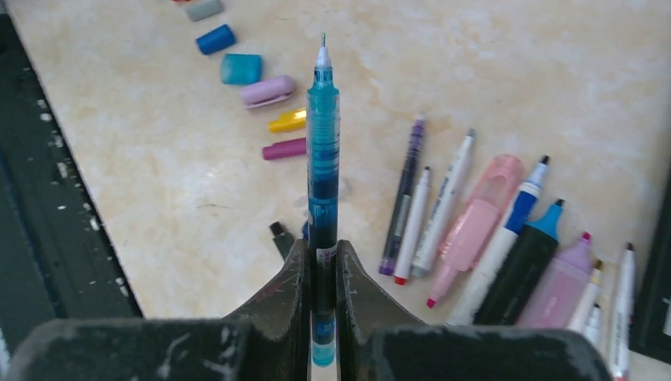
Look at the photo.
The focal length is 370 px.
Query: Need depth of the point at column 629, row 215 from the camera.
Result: 23.9 centimeters
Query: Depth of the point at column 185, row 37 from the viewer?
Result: 34.1 centimeters
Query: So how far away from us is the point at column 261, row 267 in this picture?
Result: 28.3 centimeters
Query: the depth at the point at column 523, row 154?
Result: 26.1 centimeters
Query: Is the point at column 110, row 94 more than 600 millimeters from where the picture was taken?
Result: no
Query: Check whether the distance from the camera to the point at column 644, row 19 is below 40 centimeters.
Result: yes
